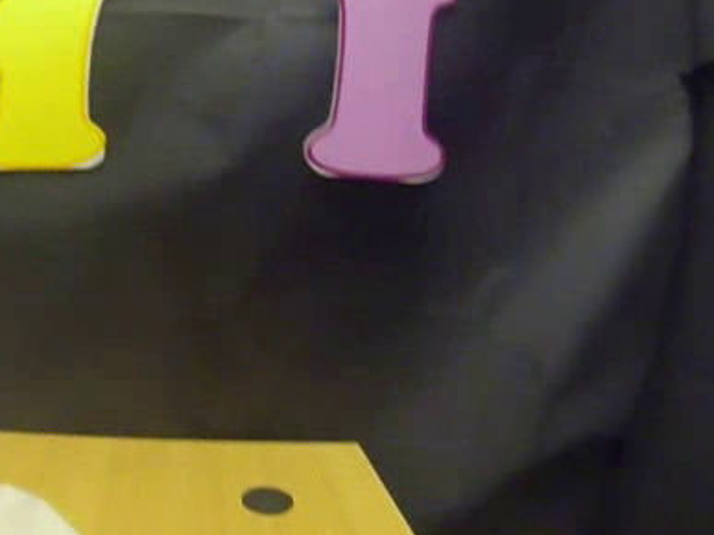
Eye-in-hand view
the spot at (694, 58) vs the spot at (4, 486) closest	the spot at (4, 486)
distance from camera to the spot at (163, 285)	622 mm
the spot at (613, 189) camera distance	699 mm
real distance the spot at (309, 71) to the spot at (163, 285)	317 mm
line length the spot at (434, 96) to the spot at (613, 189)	257 mm
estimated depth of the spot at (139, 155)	594 mm
